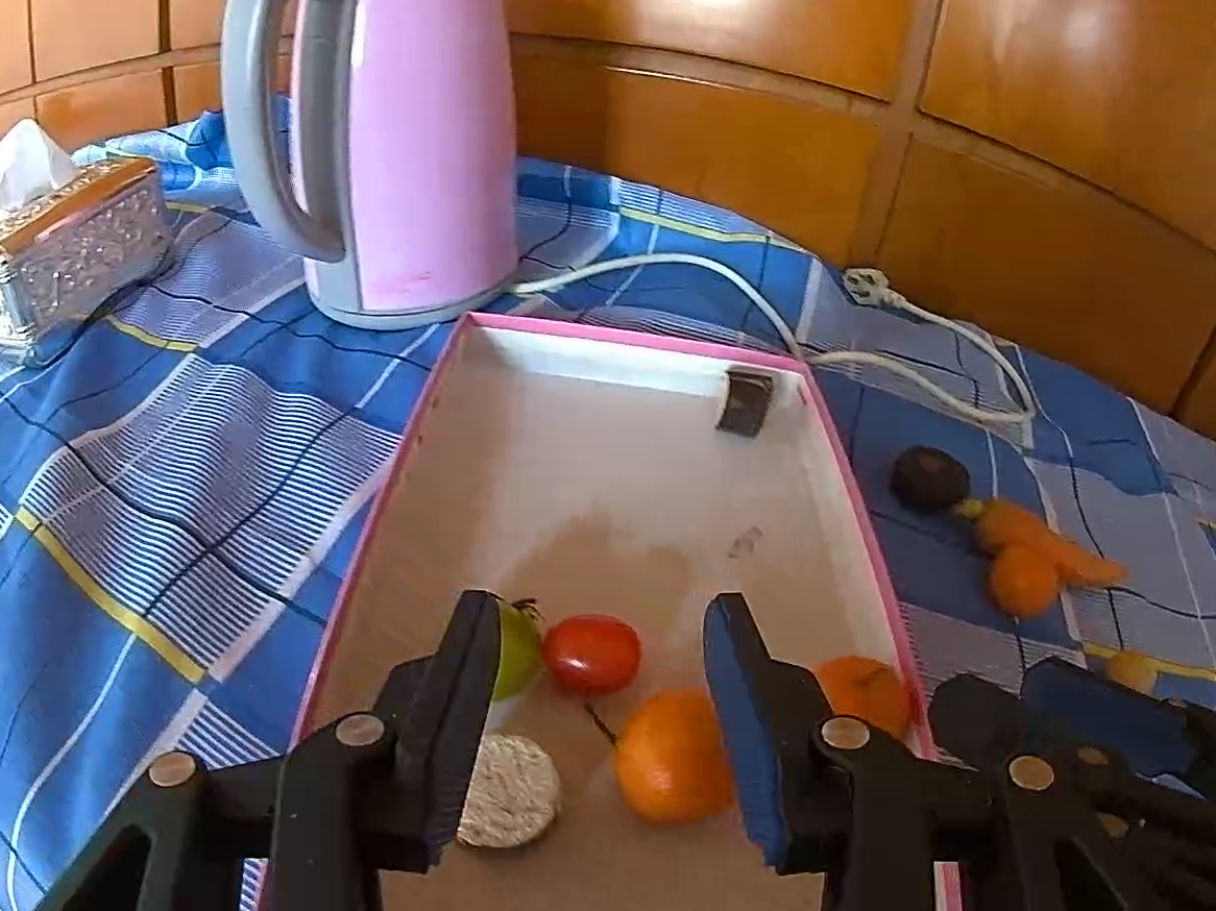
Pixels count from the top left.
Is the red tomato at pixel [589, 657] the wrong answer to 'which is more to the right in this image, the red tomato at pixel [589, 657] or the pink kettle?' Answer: no
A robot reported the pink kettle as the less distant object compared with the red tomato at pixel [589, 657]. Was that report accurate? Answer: no
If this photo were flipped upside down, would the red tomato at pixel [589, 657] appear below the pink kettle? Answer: no
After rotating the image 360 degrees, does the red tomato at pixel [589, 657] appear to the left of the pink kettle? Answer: no
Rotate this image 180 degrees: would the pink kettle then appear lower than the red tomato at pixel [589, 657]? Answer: yes
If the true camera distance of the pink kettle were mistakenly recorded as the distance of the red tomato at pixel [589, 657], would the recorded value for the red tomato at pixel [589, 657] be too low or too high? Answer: too high
